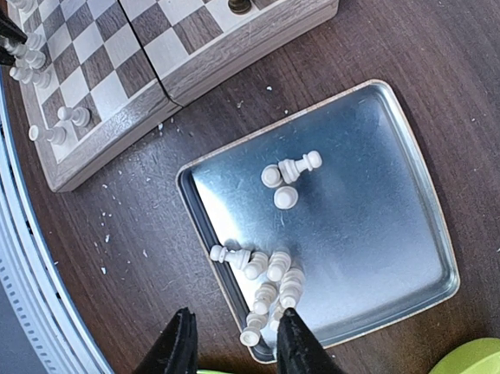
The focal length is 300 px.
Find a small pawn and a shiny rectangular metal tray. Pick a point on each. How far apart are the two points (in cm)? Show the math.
Small pawn: pixel (220, 253), depth ≈ 20.0 cm
Shiny rectangular metal tray: pixel (366, 231), depth ≈ 19.0 cm
Offset across the image ≈ 10.5 cm
Depth offset = 20.0 - 19.0 = 1.0 cm
Distance = √(offset across the image² + depth offset²) = √(10.5² + 1.0²) = 10.5 cm
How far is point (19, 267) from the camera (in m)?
0.274
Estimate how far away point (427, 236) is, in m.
0.178
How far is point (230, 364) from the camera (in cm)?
21.4
